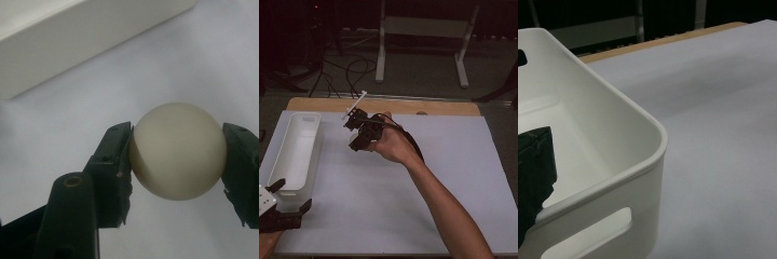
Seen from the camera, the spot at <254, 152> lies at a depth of 7.4 cm.
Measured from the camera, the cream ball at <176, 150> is 8.7 cm away.
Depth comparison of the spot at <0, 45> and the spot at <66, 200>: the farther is the spot at <0, 45>.
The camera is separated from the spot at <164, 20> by 28.0 cm.
